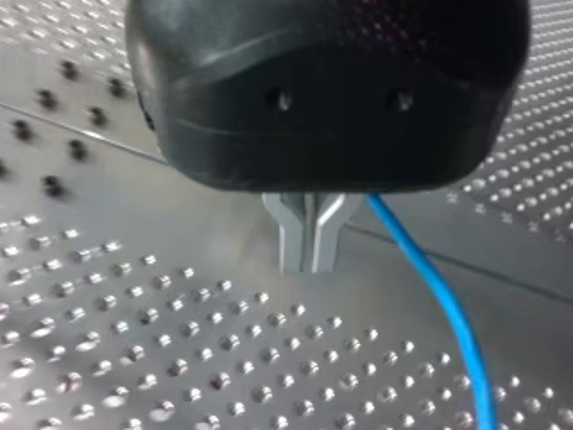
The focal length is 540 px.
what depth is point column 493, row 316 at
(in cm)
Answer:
31.5 cm
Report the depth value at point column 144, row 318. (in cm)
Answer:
24.9 cm
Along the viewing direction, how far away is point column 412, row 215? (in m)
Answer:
0.348 m
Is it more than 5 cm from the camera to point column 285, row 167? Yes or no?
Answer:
yes
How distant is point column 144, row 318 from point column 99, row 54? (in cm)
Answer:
19.6 cm
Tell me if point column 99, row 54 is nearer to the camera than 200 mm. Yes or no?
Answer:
no
